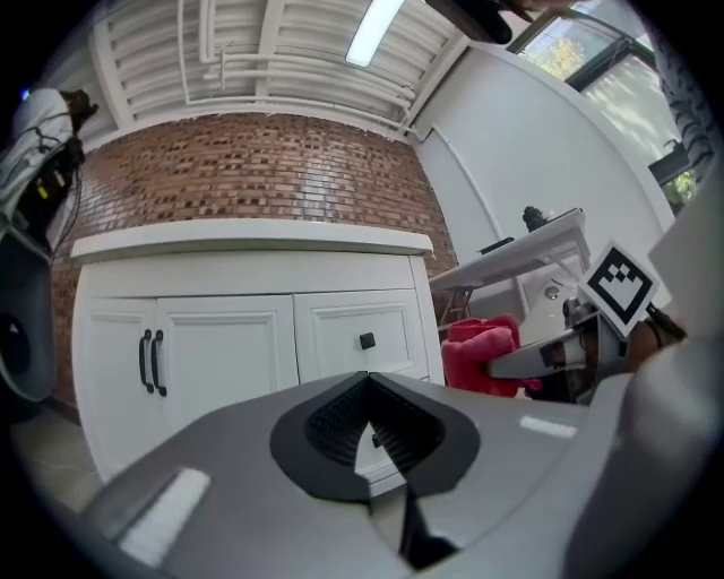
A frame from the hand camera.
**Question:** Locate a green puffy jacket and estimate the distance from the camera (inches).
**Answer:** The camera can't see the green puffy jacket from here.

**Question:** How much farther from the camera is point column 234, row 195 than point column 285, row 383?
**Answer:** ~18.7in

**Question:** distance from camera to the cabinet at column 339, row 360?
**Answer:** ~12.5in

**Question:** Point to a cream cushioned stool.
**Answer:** This photo doesn't show any cream cushioned stool.

